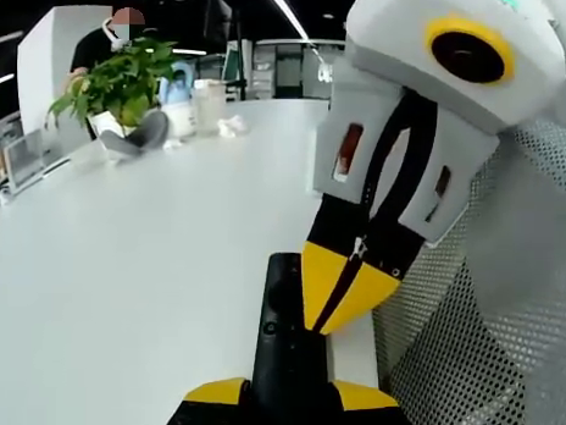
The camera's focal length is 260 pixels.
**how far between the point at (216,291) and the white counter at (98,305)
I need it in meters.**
0.104 meters

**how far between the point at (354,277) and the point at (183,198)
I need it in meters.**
0.256 meters

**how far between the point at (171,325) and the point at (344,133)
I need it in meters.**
0.153 meters

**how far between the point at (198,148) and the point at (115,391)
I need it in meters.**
0.485 meters

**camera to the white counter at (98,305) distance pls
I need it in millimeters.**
159 millimeters

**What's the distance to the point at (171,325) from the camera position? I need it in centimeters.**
14.8 centimeters

